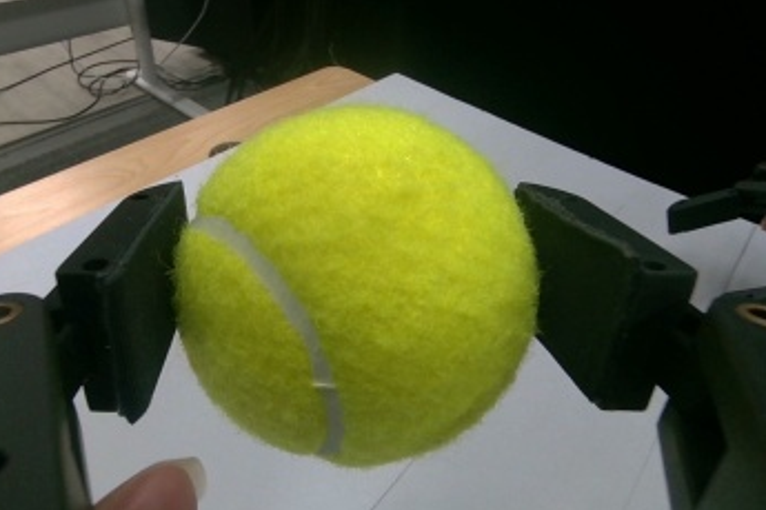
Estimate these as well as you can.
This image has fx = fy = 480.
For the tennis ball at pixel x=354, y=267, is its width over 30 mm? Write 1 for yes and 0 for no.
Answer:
1
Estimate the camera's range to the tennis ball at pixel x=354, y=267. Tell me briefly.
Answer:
Approximately 76 mm.
